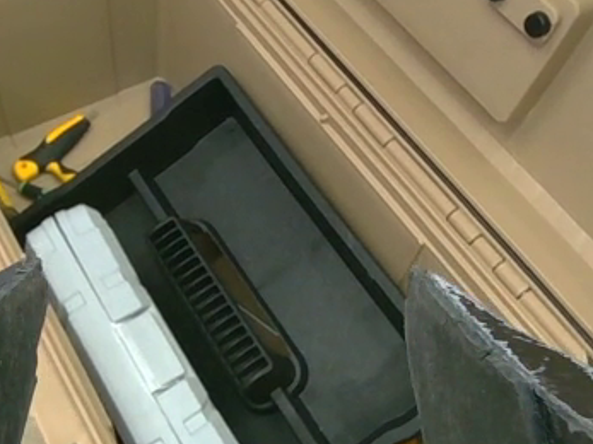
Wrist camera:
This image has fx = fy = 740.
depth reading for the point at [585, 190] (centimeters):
40
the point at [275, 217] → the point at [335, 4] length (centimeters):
15
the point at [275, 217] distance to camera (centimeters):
53
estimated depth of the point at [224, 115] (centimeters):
55
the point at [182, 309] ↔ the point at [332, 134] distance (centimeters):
16
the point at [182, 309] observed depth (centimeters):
51
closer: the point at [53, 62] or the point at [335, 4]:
point at [335, 4]
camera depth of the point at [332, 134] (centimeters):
46
